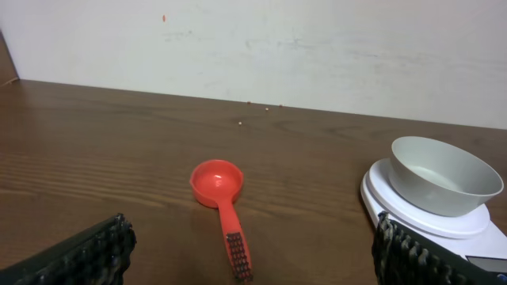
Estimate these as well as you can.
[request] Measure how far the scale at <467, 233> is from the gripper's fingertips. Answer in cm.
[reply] 31.3 centimeters
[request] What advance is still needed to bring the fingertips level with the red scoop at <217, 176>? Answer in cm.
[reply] 22.0 centimeters
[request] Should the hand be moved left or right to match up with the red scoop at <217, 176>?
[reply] Left
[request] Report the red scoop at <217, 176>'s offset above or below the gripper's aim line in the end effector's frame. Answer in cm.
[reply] Down by 12.1 centimeters
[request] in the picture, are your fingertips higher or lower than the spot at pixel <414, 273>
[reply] Higher
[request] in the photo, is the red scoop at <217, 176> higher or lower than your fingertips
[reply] Higher
